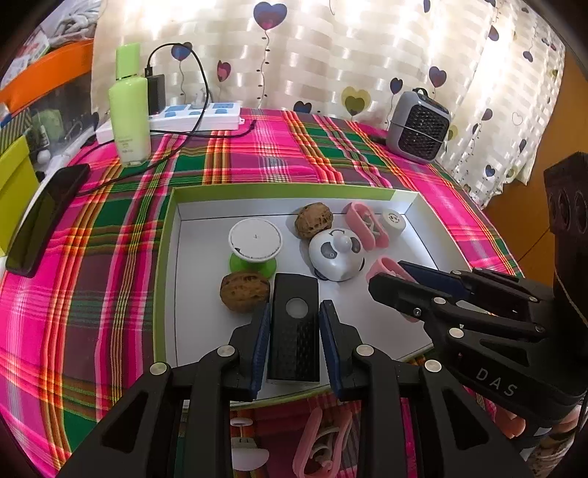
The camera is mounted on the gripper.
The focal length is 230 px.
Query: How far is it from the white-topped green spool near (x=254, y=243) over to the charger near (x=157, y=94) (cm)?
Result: 31.2 centimetres
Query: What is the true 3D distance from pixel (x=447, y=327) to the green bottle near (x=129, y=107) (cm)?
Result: 31.6 centimetres
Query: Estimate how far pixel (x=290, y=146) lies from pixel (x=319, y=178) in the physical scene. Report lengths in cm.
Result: 8.4 centimetres
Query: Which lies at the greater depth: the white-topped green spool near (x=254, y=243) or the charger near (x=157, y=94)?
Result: The charger
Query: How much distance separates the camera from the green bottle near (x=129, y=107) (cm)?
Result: 15.6 centimetres
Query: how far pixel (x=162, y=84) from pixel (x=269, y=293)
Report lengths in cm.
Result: 36.2 centimetres
